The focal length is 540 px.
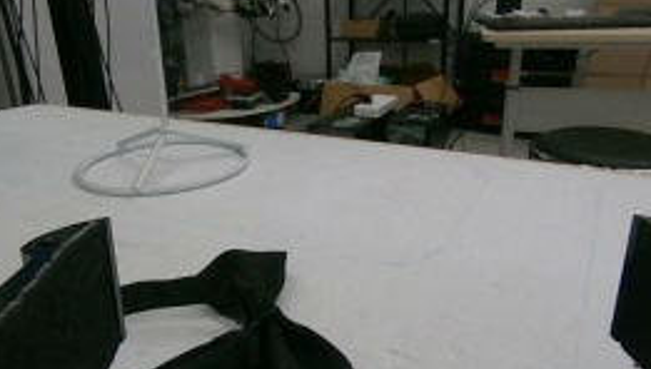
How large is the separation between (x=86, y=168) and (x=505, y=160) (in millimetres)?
332

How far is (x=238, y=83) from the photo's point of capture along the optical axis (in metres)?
3.204

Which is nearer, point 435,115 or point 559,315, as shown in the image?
point 559,315

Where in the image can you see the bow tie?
(243, 352)

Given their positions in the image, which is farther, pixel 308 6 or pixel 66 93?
pixel 308 6

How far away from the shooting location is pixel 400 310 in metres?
0.236

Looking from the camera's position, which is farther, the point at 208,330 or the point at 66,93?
the point at 66,93

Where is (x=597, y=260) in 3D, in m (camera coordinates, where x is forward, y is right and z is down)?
(0.276, 0.137, 0.039)

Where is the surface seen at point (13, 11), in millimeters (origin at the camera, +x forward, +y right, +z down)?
(1357, -783, -434)

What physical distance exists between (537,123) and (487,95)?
113.1cm

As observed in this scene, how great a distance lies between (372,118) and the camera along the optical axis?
1.805 m

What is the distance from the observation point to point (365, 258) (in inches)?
11.16

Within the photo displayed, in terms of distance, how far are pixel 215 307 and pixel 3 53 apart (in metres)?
2.293

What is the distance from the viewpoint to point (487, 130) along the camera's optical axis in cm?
296.4

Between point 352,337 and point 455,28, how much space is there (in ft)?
10.438

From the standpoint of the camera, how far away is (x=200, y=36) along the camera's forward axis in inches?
128.19

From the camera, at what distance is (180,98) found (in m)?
3.092

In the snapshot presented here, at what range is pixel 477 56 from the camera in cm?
286.8
